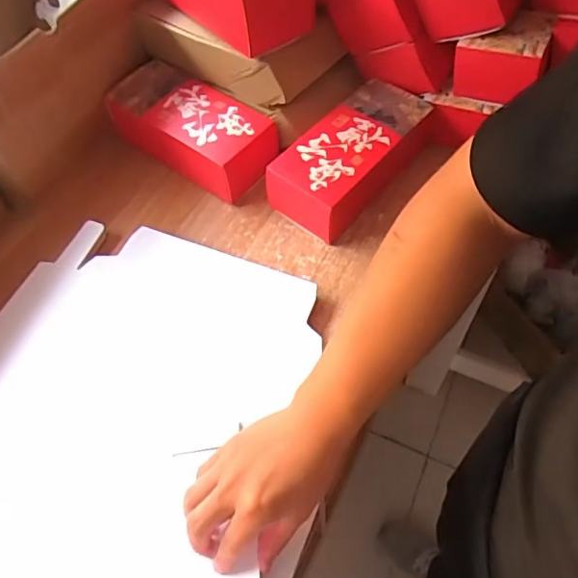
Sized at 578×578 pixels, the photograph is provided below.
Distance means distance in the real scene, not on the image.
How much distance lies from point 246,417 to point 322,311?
0.444 ft

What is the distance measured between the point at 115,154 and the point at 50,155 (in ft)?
0.285

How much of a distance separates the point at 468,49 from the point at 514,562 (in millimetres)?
475

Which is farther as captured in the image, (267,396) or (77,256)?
(77,256)

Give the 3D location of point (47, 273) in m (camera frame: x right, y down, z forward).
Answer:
(-0.252, -0.017, 0.569)

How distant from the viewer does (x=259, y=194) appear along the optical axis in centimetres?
62.5

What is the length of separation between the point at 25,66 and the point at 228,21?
202 mm

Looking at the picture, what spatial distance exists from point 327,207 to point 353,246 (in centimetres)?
6.8

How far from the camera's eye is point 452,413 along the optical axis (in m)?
1.219

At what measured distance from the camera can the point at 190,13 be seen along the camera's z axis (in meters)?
0.594

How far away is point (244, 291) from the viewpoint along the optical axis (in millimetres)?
555

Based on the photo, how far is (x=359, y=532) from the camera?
3.831 ft

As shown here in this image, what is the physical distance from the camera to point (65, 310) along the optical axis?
1.805 ft

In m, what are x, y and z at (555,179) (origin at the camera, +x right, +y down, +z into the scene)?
(0.141, -0.058, 0.274)

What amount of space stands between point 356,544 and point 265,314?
2.709ft

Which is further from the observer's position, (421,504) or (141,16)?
(421,504)

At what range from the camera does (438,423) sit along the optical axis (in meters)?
1.222

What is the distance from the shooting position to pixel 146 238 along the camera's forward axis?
58.1 cm

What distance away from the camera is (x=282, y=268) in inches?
22.74

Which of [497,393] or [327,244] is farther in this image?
[497,393]

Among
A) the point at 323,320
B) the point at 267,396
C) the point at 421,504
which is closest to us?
the point at 267,396

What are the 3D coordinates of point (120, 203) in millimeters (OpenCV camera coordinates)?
(-196, -101, 631)

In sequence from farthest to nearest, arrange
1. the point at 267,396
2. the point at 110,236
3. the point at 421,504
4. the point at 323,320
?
the point at 421,504
the point at 110,236
the point at 323,320
the point at 267,396
